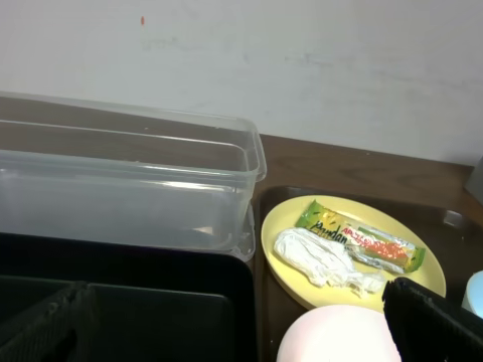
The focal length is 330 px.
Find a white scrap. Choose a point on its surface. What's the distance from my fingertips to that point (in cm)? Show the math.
Where the fingertips would meet: pixel (235, 297), depth ≈ 9.5 cm
White scrap: pixel (323, 258), depth ≈ 30.9 cm
Ahead = object depth − fingertip depth = 30.9 − 9.5 = 21.4 cm
Right of the fingertips ≈ 8.1 cm
Down from the fingertips ≈ 3.9 cm
Straight-line distance = √(ahead² + right² + down²) = √(21.4² + 8.1² + 3.9²) = 23.2 cm
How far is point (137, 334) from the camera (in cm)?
25.0
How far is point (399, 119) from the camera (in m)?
0.582
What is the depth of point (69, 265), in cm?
27.7
